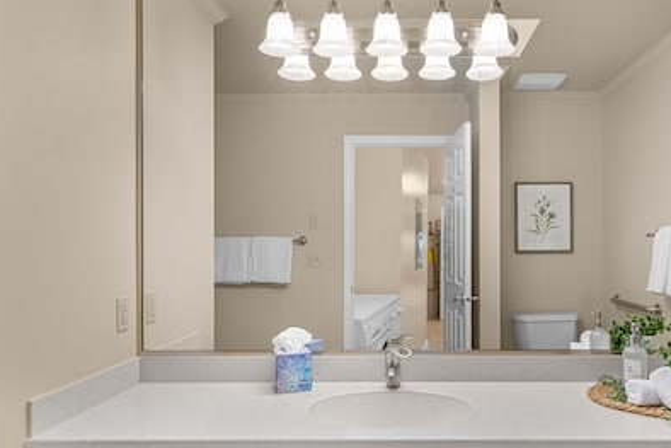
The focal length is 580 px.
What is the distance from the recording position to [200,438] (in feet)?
4.58

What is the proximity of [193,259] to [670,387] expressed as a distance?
5.00 feet

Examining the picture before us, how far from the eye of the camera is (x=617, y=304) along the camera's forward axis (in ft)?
6.05

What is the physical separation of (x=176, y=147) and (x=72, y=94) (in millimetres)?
459

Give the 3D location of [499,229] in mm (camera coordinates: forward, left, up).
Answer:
(1905, -553, -17)

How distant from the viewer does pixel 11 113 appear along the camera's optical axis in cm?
138

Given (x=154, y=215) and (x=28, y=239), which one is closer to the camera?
(x=28, y=239)

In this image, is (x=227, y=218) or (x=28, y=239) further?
(x=227, y=218)

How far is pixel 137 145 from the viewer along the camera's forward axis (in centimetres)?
201

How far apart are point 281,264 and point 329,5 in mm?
878

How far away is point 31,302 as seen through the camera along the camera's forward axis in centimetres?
144

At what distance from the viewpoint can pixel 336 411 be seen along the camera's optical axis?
5.74ft

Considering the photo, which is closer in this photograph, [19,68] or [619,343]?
[19,68]

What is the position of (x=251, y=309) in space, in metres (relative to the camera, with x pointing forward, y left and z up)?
(2.01, 0.28, -0.29)

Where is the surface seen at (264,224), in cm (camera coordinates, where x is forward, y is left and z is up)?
(202, 23, 0)

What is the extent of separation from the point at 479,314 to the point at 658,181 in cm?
74

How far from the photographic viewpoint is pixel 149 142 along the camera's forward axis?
203cm

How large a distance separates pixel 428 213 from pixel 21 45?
3.90ft

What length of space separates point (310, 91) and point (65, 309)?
99cm

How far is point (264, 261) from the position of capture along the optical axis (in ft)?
6.61

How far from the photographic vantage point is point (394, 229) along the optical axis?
1972 mm
